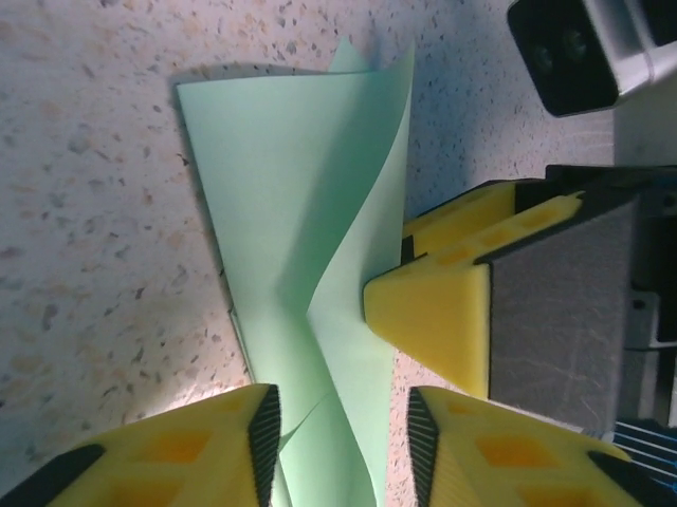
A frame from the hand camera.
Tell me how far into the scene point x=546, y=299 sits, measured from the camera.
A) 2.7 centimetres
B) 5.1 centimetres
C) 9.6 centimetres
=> C)
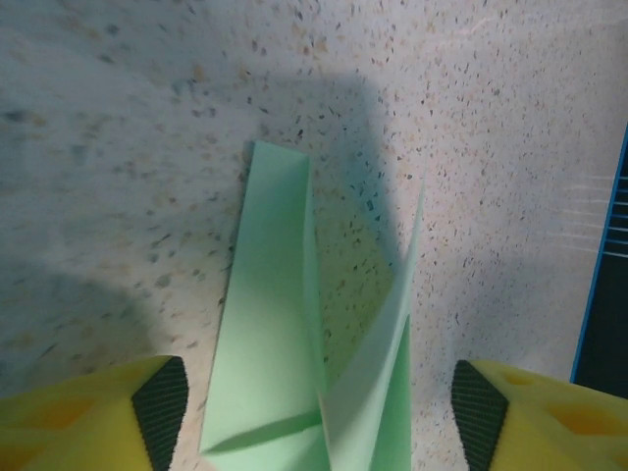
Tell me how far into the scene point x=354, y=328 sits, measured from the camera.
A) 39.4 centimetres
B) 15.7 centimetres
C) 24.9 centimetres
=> B)
